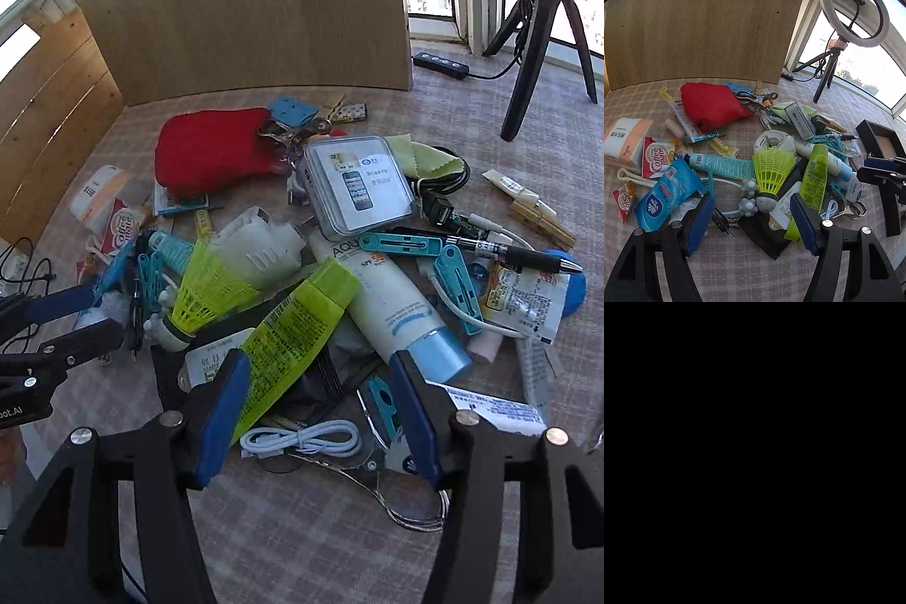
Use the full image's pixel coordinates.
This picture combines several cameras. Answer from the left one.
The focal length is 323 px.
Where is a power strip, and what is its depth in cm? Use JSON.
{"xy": [440, 63], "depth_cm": 29.1}
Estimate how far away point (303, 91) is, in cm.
34.7
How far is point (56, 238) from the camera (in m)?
0.430
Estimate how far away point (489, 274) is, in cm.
19.1
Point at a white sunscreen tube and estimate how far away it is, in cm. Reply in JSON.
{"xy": [384, 289], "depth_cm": 19.4}
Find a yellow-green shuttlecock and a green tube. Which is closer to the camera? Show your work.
Yellow-green shuttlecock: pixel (208, 289), depth: about 21.9 cm
Green tube: pixel (297, 326), depth: about 19.3 cm
Compare the depths: 19.3 < 21.9
Closer to the camera: green tube
